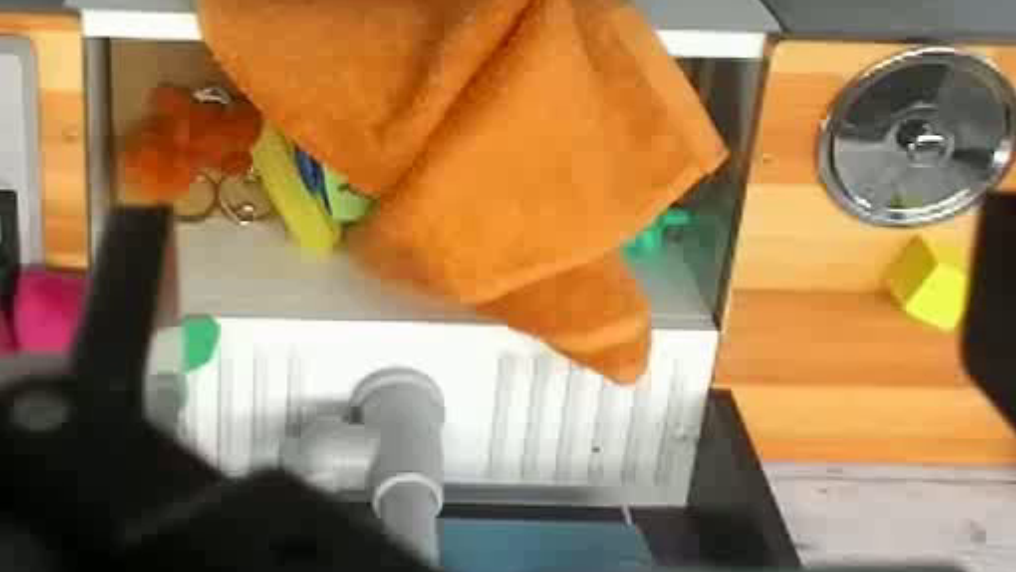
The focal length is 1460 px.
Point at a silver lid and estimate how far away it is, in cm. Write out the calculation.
Position in the image: (919, 136)
Opposite edges: (835, 200), (1000, 76)
Apparent span = sqrt((1000 - 835)^2 + (200 - 76)^2) = 206 px
True span: about 9.9 cm
Depth = focal length * true span / apparent span = 1460 * 9.9 / 206 = 70.2 cm
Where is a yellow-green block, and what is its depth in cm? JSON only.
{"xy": [929, 276], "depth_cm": 75.0}
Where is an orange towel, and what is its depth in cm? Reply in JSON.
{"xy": [423, 40], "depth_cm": 69.6}
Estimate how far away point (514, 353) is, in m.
0.783
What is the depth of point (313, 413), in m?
0.797
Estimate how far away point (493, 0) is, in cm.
67.8
